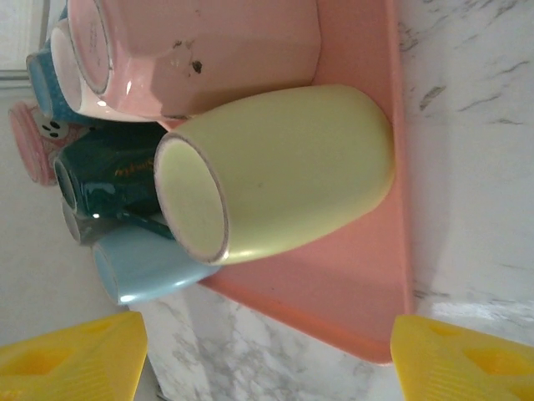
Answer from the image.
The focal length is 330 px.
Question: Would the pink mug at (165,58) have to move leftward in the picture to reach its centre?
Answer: no

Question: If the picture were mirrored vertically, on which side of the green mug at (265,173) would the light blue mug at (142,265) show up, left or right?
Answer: left

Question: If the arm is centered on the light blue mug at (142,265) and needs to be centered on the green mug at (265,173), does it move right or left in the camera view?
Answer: right

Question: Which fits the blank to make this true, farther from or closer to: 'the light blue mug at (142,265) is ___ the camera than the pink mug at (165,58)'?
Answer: farther from

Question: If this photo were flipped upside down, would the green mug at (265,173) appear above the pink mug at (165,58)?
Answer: yes

